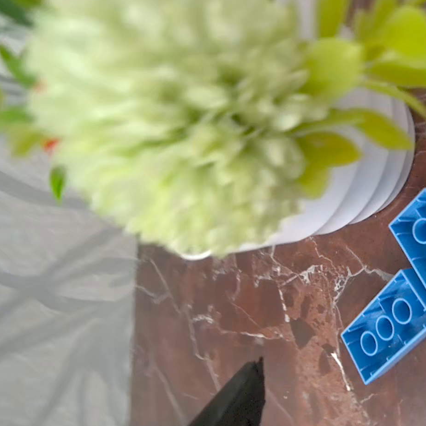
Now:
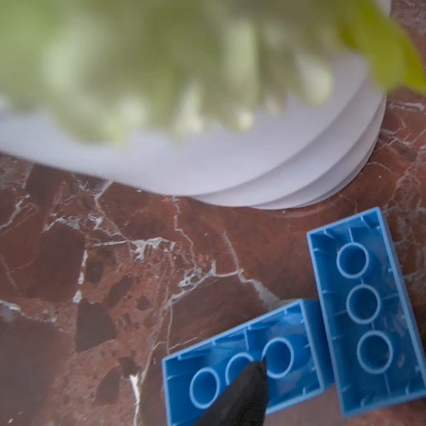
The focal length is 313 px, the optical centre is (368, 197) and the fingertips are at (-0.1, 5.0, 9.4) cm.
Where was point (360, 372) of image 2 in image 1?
out of view
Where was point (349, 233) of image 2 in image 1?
[417, 213]
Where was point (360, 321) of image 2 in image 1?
out of view
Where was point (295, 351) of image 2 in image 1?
[410, 304]
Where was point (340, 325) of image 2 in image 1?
out of view
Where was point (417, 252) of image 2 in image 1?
out of view
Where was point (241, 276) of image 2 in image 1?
[367, 270]
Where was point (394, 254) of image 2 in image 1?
out of view
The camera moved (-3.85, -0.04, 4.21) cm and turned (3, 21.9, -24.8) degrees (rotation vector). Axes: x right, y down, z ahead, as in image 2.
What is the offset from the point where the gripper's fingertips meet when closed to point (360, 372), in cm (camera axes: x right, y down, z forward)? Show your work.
Same point in image 1: out of view, so can't triangulate
Depth: about 11.4 cm
Right of the camera: about -0.3 cm
Down from the camera: about 6.0 cm
From the fingertips = (right, down, depth) - fingertips = (-0.3, 6.0, 11.4) - (-0.1, 5.0, 9.4) = (-0.2, 1.0, 2.0) cm
Between the fingers? maybe
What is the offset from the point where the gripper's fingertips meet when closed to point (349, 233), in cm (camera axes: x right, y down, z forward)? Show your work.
Same point in image 1: (417, 213)
Lens distortion: small
Without the rotation = (417, 213) rotated by (-3, -21.9, 24.8) degrees = (284, 223)
Parallax in x = 284 - 349 = -65 px
Pixels from centre = 284 - 368 = -84 px
Depth = (focal length * move right - pixels from centre * move ahead) / parallax = (313 * (-3.85) - (-84) * 4.21) / (-65) = (-1205.05 - (-353.64)) / (-65) = -851.41 / (-65) = 13.1 cm
Right of the camera = (x - centre x) * depth / focal length = (349 - 368) * 13.1 / 313 = -0.8 cm
Down from the camera = (y - centre y) * depth / focal length = (233 - 197) * 13.1 / 313 = 1.5 cm
From the fingertips = (right, down, depth) - fingertips = (-0.8, 1.5, 13.1) - (-0.1, 5.0, 9.4) = (-0.7, -3.5, 3.7) cm
Between the fingers? no
